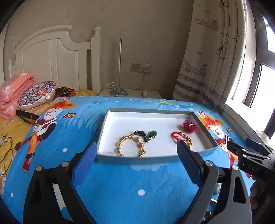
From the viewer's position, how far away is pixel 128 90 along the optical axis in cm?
91.3

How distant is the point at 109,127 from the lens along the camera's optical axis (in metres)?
0.285

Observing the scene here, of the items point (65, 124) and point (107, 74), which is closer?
point (65, 124)

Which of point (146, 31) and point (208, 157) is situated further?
point (146, 31)

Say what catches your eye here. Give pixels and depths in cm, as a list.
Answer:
- shallow white box (166, 123): 32.6 cm

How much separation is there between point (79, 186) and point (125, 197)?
8.8 cm

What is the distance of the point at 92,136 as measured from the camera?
25.4 centimetres

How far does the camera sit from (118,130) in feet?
0.925

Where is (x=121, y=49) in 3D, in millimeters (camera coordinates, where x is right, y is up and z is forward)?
(-130, 534, 768)

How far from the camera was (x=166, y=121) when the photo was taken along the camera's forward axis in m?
0.337

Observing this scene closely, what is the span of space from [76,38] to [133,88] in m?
0.733

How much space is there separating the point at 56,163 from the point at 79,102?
0.839 ft

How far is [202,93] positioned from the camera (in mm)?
624

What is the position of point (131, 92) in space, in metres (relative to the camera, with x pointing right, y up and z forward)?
(-0.048, 0.181, 0.889)

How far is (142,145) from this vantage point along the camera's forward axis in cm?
23.7

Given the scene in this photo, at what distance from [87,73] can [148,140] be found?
0.838 meters

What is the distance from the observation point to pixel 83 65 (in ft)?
2.498

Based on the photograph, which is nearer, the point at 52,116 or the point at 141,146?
the point at 141,146
